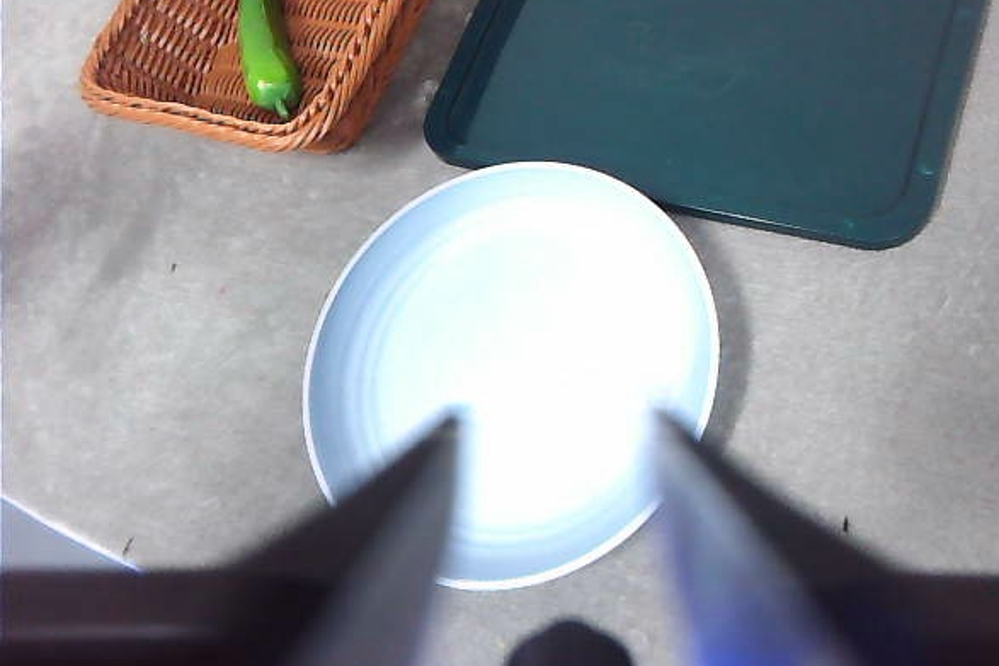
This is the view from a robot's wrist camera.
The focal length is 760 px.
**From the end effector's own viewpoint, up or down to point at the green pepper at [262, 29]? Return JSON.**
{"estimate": "up"}

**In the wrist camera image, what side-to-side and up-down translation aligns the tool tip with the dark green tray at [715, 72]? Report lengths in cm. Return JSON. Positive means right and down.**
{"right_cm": 8.2, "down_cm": -2.7}

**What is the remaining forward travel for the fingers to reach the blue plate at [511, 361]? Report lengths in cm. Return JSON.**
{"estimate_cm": 21.6}

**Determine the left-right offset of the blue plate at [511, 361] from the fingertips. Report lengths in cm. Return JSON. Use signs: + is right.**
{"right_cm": -2.2}

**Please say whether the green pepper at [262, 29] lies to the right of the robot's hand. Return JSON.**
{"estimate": false}

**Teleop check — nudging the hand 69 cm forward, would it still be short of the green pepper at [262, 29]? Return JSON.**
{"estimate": false}

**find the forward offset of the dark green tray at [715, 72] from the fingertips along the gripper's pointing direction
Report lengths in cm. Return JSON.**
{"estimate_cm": 29.2}

